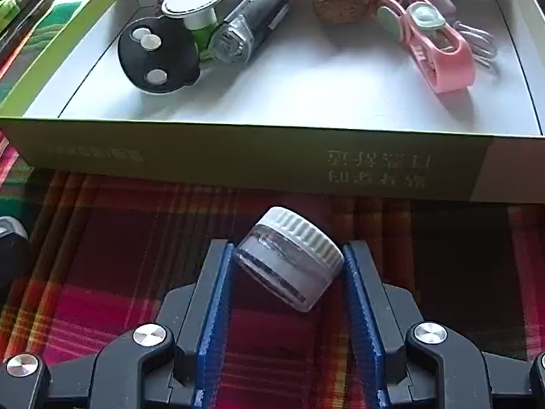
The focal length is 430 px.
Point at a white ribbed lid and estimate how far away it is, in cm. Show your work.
Location: (307, 235)
Edges: (267, 211), (342, 264)
Span in the image = sqrt((342 - 267)^2 + (264 - 211)^2) = 92 px
Physical span ≈ 2.5 cm
Distance = focal length * physical span / span in the image = 430 * 2.5 / 92 = 11.7 cm
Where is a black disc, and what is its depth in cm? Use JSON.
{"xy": [156, 57], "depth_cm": 19.9}
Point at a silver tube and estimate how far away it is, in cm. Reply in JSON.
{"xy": [255, 14], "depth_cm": 20.4}
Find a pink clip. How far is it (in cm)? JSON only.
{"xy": [432, 37], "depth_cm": 18.0}
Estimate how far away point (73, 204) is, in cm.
17.3
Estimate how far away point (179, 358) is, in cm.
7.4
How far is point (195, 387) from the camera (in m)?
0.070
